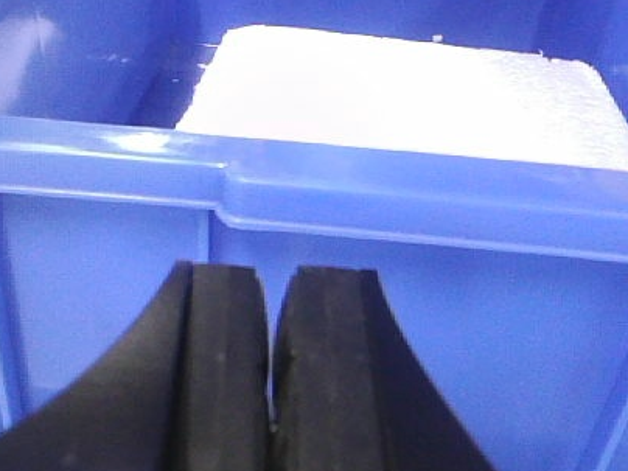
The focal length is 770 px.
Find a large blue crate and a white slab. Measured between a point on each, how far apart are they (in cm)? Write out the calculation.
Large blue crate: at (285, 201), depth ≈ 18.4 cm
White slab: at (409, 97), depth ≈ 43.6 cm
Gap in the image plane ≈ 9.2 cm
Depth gap = 43.6 − 18.4 = 25.2 cm
Total distance = √(gap in the image plane² + depth gap²) = √(9.2² + 25.2²) = 26.8 cm
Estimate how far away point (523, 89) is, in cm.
45.5
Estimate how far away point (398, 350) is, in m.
0.094
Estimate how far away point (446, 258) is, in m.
0.207
